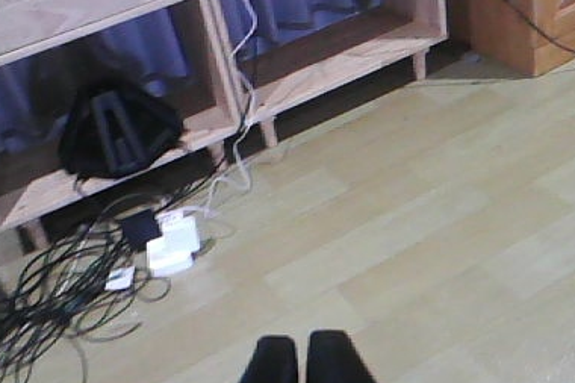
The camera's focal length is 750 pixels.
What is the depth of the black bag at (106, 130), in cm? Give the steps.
Physical size ≈ 23.1 cm
Opposite edges: (70, 112), (159, 157)
Size in pixels = √((159 - 70)² + (157 - 112)²) = 100 px
Distance = focal length × physical size / size in pixels = 750 × 23.1 / 100 = 173.2 cm
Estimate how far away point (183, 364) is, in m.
1.37
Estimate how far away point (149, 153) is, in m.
1.69
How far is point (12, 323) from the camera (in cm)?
154.0
